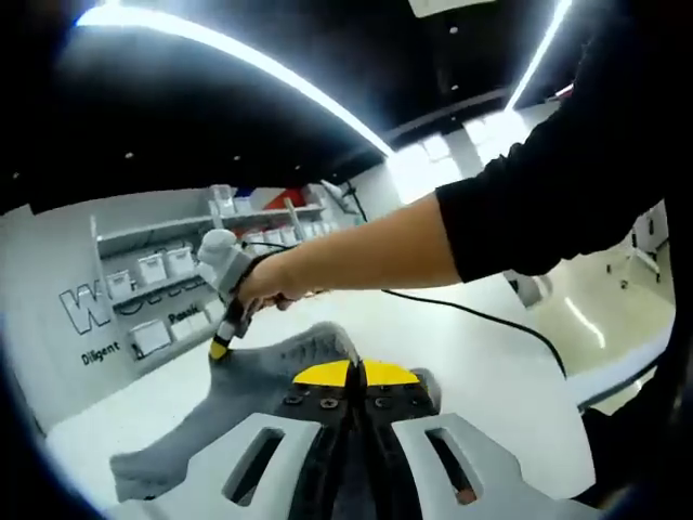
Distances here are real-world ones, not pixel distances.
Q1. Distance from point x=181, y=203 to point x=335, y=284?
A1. 3.3 meters

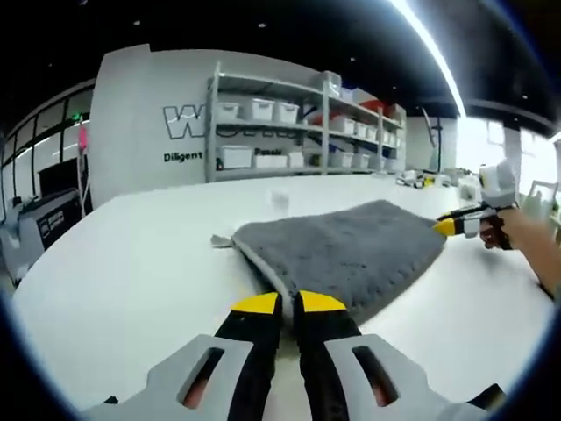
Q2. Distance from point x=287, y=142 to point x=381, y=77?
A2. 2.6 meters

